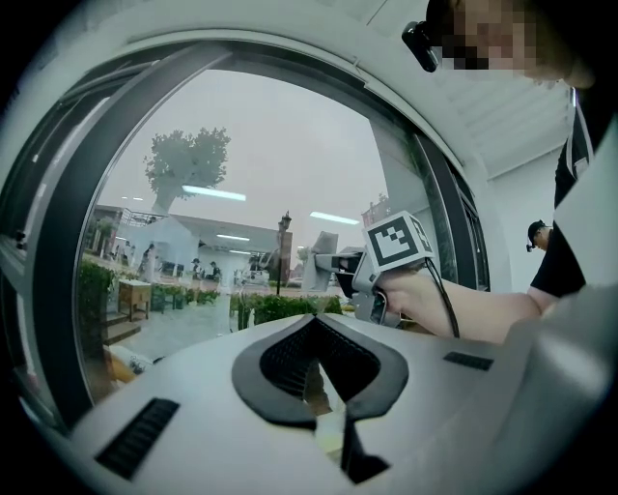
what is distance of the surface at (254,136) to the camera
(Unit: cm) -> 55.0
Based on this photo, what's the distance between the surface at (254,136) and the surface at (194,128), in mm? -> 262
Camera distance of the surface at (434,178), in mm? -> 854
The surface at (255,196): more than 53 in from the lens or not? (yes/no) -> no
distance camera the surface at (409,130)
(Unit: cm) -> 100.2
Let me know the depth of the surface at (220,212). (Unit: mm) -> 465
